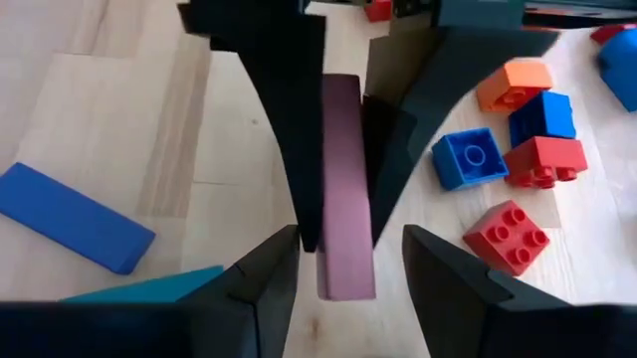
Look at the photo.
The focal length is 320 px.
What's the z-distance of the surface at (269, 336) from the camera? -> 2.7 in
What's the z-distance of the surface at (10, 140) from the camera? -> 7.0 in
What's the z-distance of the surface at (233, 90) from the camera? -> 8.2 in
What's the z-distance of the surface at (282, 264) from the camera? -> 3.1 in
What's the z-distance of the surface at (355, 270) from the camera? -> 3.7 in
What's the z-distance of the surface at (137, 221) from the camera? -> 6.8 in
